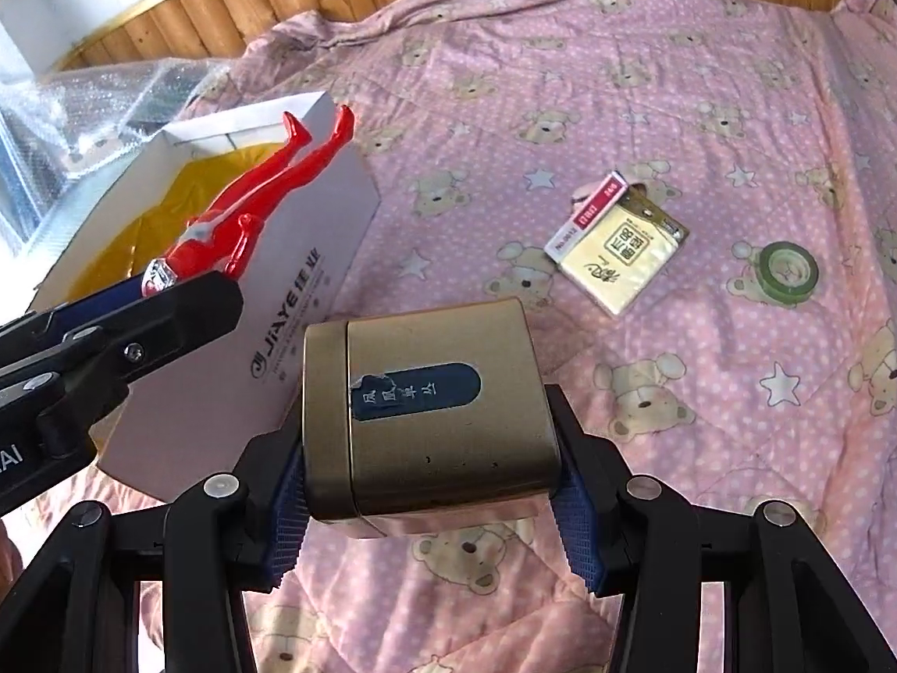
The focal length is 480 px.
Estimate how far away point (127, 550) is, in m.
0.061
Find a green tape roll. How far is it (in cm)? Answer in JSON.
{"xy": [786, 271], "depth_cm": 26.5}
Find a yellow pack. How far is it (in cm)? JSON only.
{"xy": [618, 247], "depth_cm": 29.1}
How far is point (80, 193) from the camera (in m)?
0.793
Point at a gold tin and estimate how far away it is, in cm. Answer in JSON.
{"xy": [427, 415], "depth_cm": 9.4}
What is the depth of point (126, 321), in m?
0.103
